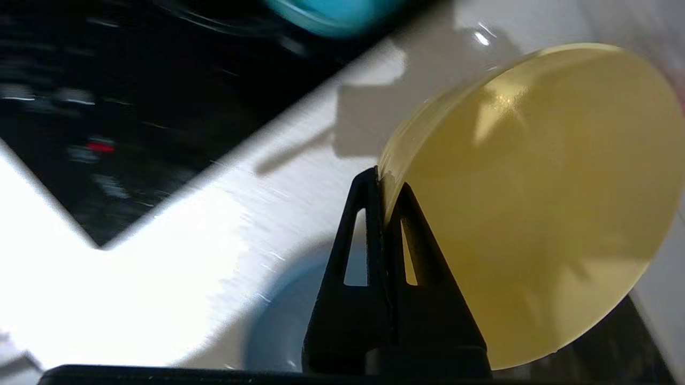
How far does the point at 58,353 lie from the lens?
0.290m

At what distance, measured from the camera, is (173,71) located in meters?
0.285

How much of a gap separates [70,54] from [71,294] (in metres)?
0.194

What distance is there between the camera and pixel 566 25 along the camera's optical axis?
350 millimetres

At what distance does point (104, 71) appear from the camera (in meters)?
0.275

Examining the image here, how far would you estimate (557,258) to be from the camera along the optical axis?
0.175 meters

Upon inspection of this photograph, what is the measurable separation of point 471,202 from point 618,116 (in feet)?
0.236

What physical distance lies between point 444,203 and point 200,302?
0.239 metres

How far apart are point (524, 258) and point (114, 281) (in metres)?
0.312

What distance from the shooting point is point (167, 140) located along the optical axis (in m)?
0.290

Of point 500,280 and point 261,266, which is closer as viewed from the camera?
point 500,280

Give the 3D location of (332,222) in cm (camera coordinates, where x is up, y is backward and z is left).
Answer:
(-2.3, -32.5, 1.0)

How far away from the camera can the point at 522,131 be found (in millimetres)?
171

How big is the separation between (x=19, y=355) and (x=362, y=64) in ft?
1.241

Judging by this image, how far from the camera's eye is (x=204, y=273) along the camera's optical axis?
0.307 meters

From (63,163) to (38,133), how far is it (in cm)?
2.8

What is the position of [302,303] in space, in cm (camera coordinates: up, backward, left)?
(-10.0, -32.8, 3.8)

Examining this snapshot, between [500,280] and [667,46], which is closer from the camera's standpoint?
[500,280]

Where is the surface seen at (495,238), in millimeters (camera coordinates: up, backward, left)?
(-22, -185, -81)

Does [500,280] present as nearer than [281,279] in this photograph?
Yes

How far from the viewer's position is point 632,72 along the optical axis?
0.127m
